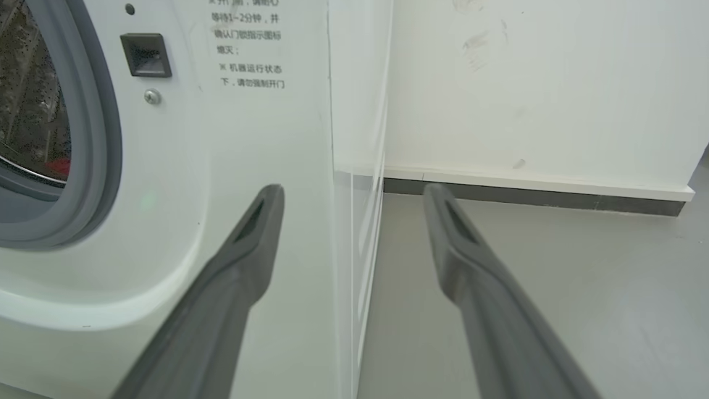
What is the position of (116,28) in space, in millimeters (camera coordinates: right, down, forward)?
(-120, -86, 170)

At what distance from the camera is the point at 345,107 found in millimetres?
182

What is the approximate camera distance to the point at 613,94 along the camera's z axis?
27.31 inches

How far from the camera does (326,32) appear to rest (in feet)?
0.459

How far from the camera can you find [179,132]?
0.199 meters

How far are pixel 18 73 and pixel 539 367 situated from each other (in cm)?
73.5

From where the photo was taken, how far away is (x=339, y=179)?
19.6 centimetres

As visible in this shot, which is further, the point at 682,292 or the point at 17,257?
the point at 682,292

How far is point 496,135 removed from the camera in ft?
2.553

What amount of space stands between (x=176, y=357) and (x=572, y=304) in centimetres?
72.1

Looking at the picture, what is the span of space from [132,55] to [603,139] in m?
0.861

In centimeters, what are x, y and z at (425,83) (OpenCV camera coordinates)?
(14.9, -24.6, 74.4)

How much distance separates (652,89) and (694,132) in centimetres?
14.4

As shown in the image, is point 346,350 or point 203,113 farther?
point 346,350

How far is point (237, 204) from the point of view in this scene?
19.8cm

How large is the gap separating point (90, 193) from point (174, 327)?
0.228m

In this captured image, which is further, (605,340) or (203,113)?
(605,340)

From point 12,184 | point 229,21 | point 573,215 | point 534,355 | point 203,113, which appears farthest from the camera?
point 573,215

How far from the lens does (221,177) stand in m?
0.189

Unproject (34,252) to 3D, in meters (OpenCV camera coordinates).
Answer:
(-0.280, 0.047, 0.301)

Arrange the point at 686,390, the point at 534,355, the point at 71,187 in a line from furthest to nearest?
1. the point at 686,390
2. the point at 71,187
3. the point at 534,355

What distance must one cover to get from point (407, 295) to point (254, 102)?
22.13 inches

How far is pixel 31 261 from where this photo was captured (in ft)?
1.018
